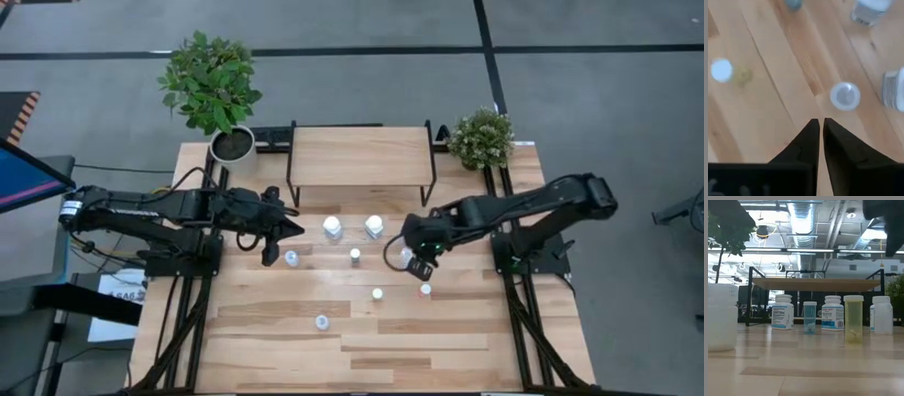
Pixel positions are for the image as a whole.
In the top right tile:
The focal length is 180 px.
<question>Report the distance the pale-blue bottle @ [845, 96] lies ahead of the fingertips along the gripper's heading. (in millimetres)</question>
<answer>It's 143 mm.</answer>
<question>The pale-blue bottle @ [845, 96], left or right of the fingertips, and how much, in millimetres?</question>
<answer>About 45 mm to the right.</answer>
